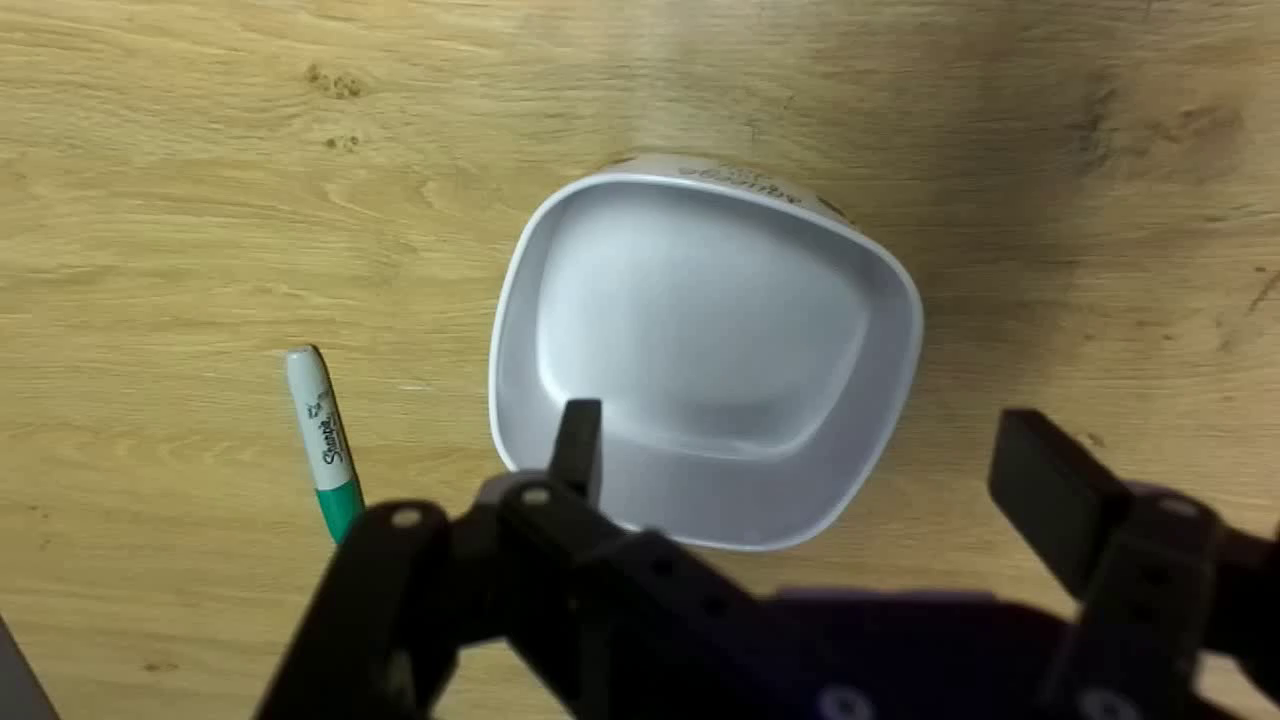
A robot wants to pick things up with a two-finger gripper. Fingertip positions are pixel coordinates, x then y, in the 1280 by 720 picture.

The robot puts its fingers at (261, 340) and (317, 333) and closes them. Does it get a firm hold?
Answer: No

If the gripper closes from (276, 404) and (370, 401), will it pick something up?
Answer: Yes

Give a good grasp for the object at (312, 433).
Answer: [[285, 435], [383, 434]]

